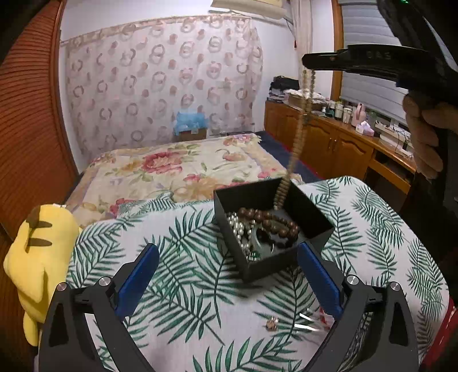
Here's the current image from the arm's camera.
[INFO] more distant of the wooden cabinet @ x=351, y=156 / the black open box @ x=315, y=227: the wooden cabinet
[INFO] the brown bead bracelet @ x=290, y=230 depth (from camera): 235 mm
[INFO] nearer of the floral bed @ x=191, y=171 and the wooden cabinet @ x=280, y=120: the floral bed
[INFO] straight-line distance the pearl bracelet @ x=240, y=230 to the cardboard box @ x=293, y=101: 1835 mm
